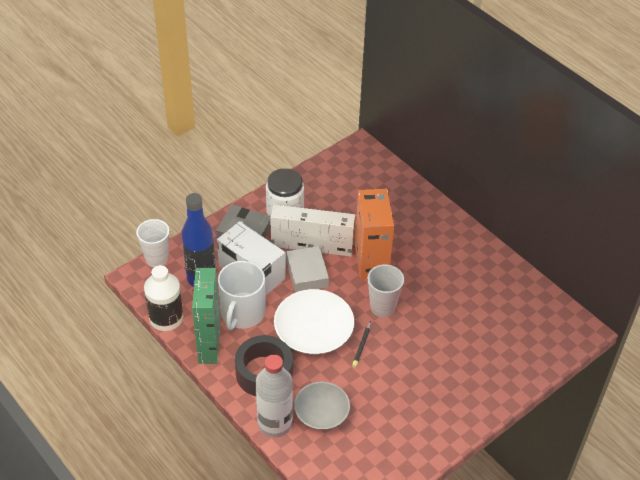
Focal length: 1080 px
Along the camera's viewing axis, the bowl at column 314, row 321 is two hundred twelve centimetres out.
The camera depth at the bottle at column 197, row 238 is two hundred seven centimetres.
From the lens, the box at column 206, row 315 is about one hundred ninety-four centimetres away.
The estimated depth of the mug at column 242, row 284 from the camera is two hundred fifteen centimetres.
The depth of the spot at pixel column 618, row 393 exceeds that of the spot at pixel column 318, row 254 by seventy-one centimetres.
In this image, the depth of the spot at pixel column 346, row 220 is roughly two hundred eighteen centimetres.
Seen from the camera, the spot at pixel column 513, row 264 lies at a depth of two hundred twenty-three centimetres.
